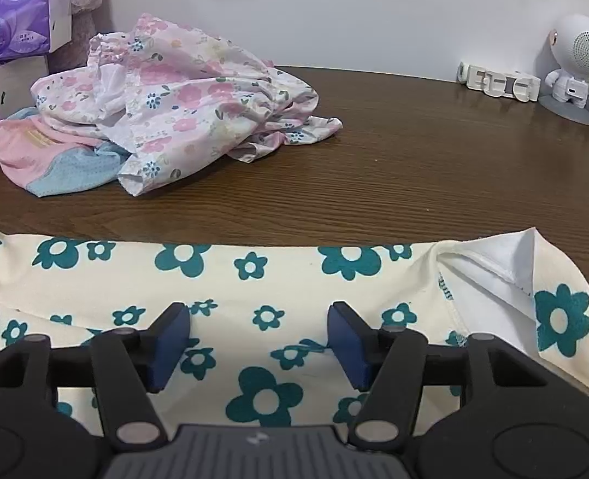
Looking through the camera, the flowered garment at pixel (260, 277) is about 187 mm away.
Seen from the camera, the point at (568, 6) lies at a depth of 384 mm.
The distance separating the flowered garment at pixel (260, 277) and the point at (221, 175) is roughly 108 mm.
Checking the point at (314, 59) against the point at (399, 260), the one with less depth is the point at (399, 260).
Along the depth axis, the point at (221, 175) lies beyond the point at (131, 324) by 108 mm.
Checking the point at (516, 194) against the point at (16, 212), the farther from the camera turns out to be the point at (516, 194).
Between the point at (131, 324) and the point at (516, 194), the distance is 262 mm.
